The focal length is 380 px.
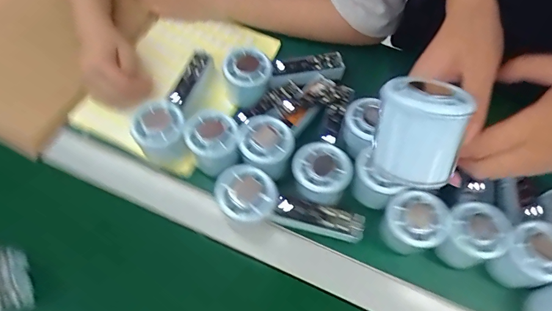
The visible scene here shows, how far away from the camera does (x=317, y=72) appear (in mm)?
490

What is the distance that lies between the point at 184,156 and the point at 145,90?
0.343 feet

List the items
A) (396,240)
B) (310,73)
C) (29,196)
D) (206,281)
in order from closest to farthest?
(396,240)
(310,73)
(206,281)
(29,196)

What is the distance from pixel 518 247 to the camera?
358 mm

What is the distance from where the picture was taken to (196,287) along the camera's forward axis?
0.62 metres

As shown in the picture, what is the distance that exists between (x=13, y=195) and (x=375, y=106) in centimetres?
80.1

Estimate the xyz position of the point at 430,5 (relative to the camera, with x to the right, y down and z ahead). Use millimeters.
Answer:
(212, -206, 501)

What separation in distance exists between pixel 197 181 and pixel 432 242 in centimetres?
27.1

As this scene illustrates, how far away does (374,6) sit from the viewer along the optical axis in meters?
0.46

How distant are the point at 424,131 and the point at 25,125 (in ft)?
3.76

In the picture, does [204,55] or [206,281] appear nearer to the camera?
[204,55]

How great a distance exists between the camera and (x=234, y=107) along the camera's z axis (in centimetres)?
50.3

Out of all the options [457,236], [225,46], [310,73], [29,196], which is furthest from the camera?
[29,196]

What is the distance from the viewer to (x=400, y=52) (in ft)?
1.76

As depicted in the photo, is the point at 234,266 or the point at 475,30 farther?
the point at 234,266

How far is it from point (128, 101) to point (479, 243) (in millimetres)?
433

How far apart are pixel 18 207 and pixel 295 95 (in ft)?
2.43

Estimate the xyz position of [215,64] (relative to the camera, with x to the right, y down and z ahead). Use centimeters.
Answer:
(-8.0, -12.2, 51.8)

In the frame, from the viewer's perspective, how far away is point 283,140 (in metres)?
0.42

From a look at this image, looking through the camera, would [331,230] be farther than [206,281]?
No

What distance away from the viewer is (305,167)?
40.8 cm

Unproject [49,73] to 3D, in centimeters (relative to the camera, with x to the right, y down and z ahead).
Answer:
(-55.0, -20.2, 98.5)

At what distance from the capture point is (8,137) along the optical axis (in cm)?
108.0
